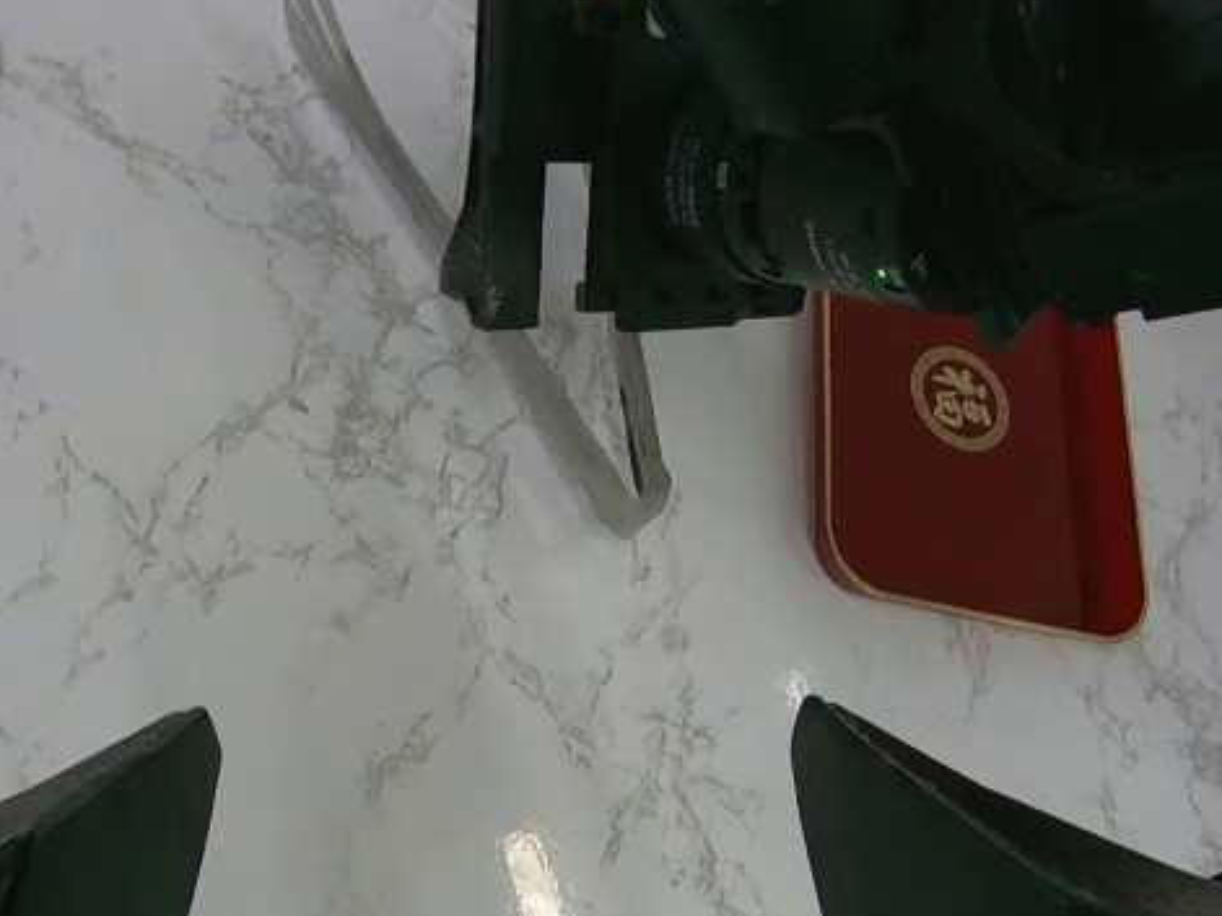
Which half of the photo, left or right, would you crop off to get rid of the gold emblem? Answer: right
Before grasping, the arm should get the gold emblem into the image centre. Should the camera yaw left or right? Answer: right
